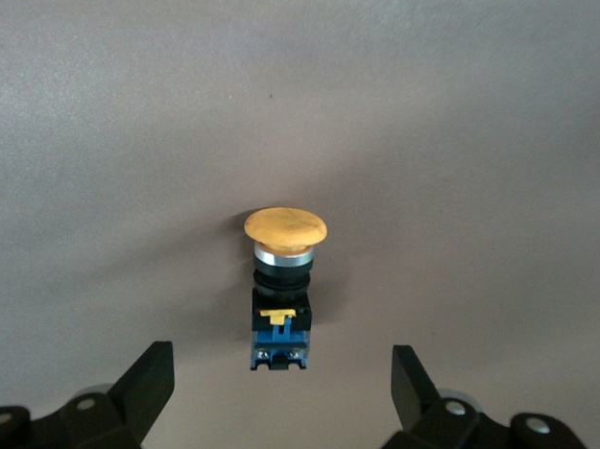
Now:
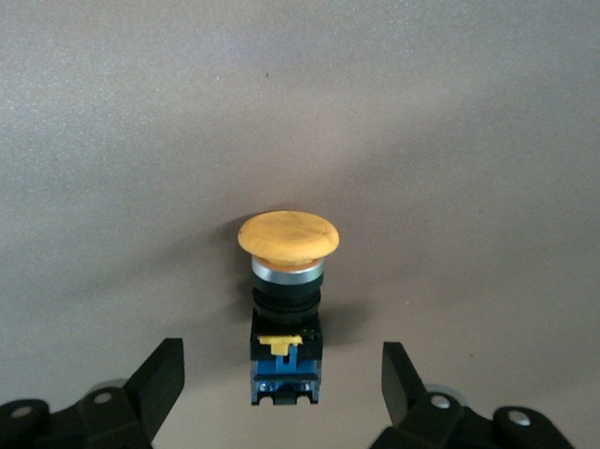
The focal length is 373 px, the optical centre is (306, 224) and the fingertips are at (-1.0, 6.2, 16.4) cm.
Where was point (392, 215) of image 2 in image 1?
[369, 212]
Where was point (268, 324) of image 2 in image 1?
[266, 300]
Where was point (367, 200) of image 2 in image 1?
[349, 200]
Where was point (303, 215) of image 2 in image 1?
[297, 211]
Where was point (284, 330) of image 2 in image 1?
[280, 305]
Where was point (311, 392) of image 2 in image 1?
[300, 360]
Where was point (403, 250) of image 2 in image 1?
[378, 242]
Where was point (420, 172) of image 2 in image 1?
[392, 178]
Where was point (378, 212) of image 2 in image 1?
[358, 210]
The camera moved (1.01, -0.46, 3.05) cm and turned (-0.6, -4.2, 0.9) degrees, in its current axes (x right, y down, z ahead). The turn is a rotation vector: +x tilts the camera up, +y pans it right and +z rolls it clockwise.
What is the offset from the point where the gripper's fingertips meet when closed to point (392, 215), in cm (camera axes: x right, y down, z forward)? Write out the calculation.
In image 1: (369, 212)
Lens distortion: small
Without the rotation = (369, 212) rotated by (0.6, 4.2, -0.9) degrees = (397, 207)
Disparity in y = 207 - 215 = -8 px, too small to triangulate
Depth by eye: about 16.3 cm
Right of the camera = (x - centre x) * depth / focal length = (392 - 306) * 16.3 / 373 = 3.8 cm
Down from the camera = (y - centre y) * depth / focal length = (215 - 224) * 16.3 / 373 = -0.4 cm
From the fingertips = (right, down, depth) - fingertips = (3.8, -0.4, 16.3) - (-1.0, 6.2, 16.4) = (4.8, -6.6, -0.1) cm
Between the fingers? no
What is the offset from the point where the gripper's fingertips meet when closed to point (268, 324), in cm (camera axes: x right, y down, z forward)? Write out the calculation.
In image 1: (266, 300)
Lens distortion: small
Without the rotation = (266, 300) rotated by (0.6, 4.2, -0.9) degrees = (295, 296)
Disparity in y = 296 - 324 = -28 px
Pixels from centre = 296 - 224 = 72 px
Depth = (focal length * move down - pixels from centre * move ahead) / disparity = (373 * (-0.46) - 72 * 3.05) / (-28) = (-171.58 - 219.6) / (-28) = -391.18 / (-28) = 14.0 cm
Right of the camera = (x - centre x) * depth / focal length = (268 - 306) * 14.0 / 373 = -1.4 cm
Down from the camera = (y - centre y) * depth / focal length = (324 - 224) * 14.0 / 373 = 3.8 cm
From the fingertips = (right, down, depth) - fingertips = (-1.4, 3.8, 14.0) - (-1.0, 6.2, 16.4) = (-0.4, -2.4, -2.4) cm
Between the fingers? no
